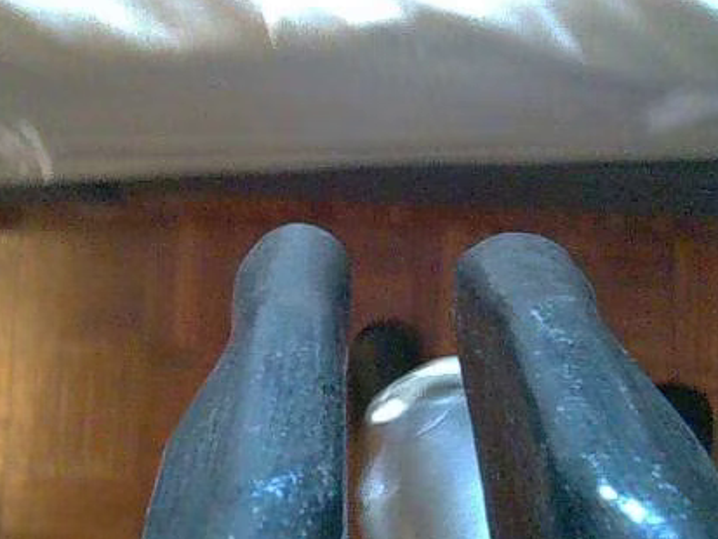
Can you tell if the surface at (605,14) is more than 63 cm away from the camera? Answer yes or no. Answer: no
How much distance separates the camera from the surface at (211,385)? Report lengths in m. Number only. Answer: 0.071
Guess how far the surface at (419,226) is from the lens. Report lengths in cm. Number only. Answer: 70.3
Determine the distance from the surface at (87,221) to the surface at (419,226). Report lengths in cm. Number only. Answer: 33.6
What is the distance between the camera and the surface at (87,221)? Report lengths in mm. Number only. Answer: 710
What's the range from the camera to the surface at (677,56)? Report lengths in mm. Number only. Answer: 270
